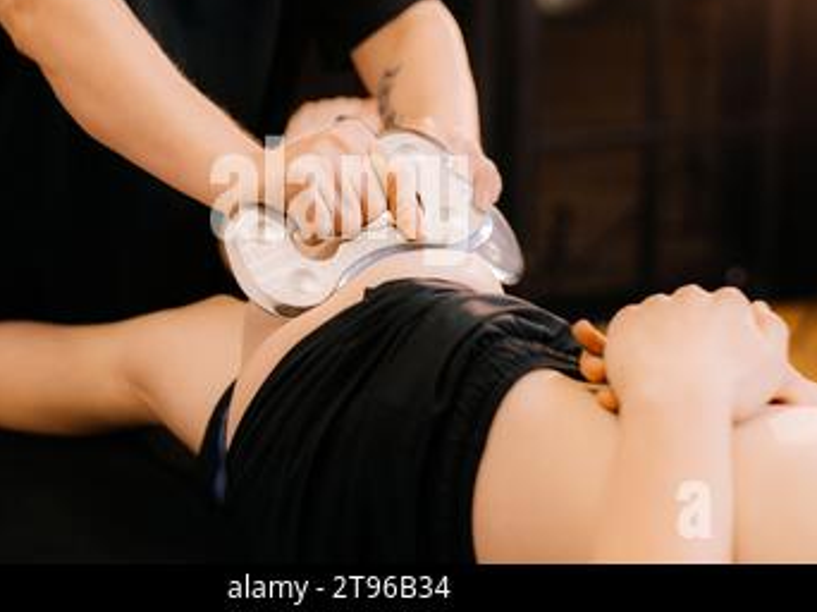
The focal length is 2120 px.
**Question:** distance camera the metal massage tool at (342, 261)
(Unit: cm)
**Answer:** About 193.2 cm.

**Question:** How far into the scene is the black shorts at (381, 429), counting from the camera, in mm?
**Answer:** About 1712 mm.

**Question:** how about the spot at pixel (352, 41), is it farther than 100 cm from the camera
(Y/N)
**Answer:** Y.

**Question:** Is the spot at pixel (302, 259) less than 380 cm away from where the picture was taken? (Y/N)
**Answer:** Y.

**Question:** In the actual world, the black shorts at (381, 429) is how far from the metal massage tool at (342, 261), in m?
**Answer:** About 0.258 m.

